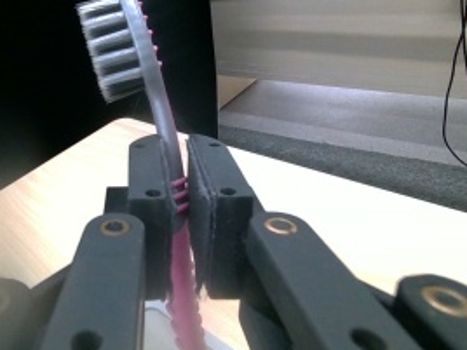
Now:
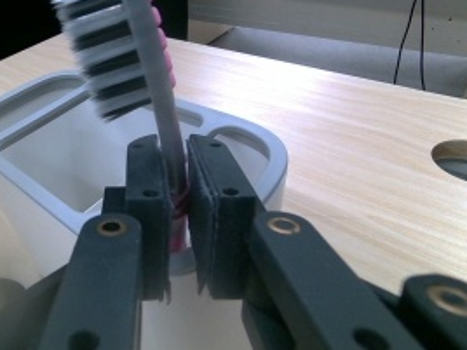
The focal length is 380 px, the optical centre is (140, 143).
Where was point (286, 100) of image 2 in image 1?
[336, 230]
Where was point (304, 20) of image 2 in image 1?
[336, 72]
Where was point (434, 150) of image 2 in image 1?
out of view
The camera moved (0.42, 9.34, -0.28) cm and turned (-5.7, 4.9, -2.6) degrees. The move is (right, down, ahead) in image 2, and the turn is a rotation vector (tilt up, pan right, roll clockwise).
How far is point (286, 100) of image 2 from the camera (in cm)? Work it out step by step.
In image 1: (336, 230)
Lens distortion: small
With the camera's turn undone = (336, 230) rotated by (5.7, -4.9, 2.6) degrees = (290, 196)
Parallax in y = 196 − 100 = 96 px
Pixels from centre = 196 − 143 = 53 px
Depth = (focal length × move down − pixels from centre × move ahead) / parallax = (380 × 9.34 − 53 × (-0.28)) / 96 = (3549.2 − (-14.84)) / 96 = 3564.04 / 96 = 37.1 cm
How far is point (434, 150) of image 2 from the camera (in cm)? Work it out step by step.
In image 1: out of view, so can't triangulate
Estimated depth ≈ 28.5 cm
